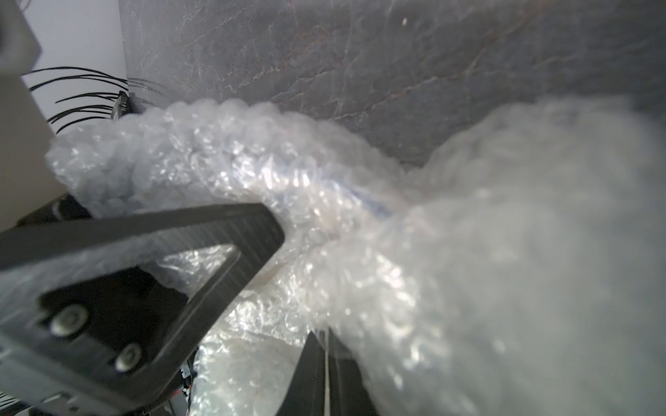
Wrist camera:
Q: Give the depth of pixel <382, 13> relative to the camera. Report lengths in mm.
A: I'd estimate 95mm.
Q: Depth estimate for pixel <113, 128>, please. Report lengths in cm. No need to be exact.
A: The camera is 8cm from pixel <113, 128>.
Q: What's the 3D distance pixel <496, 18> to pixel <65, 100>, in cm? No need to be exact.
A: My estimate is 61cm.
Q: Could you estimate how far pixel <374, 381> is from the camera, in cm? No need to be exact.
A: The depth is 7cm.
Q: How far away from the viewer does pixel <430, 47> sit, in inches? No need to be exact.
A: 3in, roughly.
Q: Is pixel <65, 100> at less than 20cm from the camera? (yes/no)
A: No
